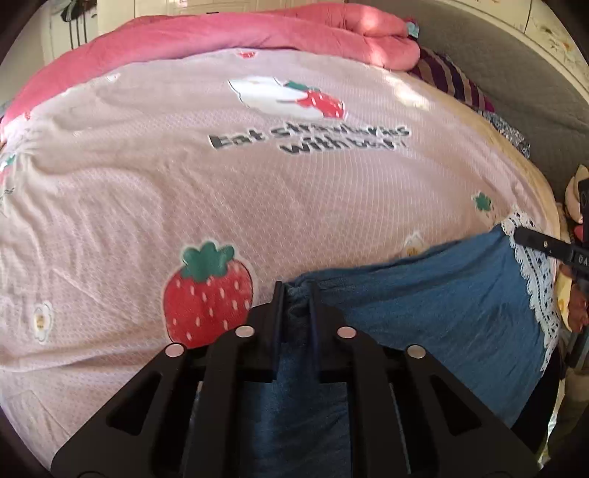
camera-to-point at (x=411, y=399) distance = 48 mm
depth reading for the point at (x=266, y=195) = 167 mm
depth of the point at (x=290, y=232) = 153 mm
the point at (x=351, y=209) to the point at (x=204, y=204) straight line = 111 mm
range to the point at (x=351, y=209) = 172 mm
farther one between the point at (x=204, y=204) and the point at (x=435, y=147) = the point at (x=435, y=147)
